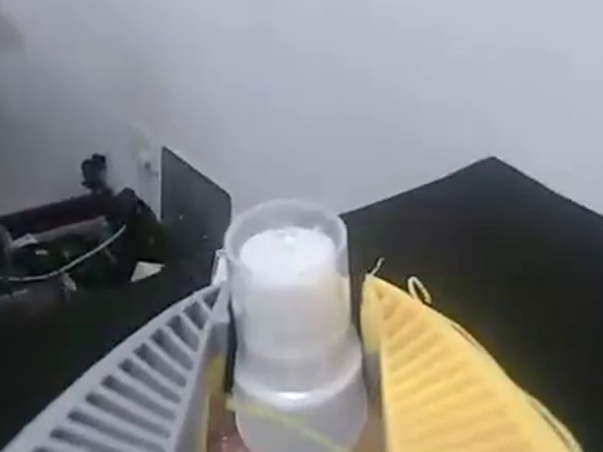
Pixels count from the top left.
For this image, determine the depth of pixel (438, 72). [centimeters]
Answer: 78.3 cm.
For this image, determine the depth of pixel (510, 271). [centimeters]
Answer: 63.6 cm.
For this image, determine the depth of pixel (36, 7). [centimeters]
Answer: 151.0 cm.
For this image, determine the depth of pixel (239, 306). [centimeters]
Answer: 12.5 cm.
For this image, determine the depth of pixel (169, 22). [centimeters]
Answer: 118.3 cm.
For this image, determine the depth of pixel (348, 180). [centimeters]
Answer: 96.1 cm.
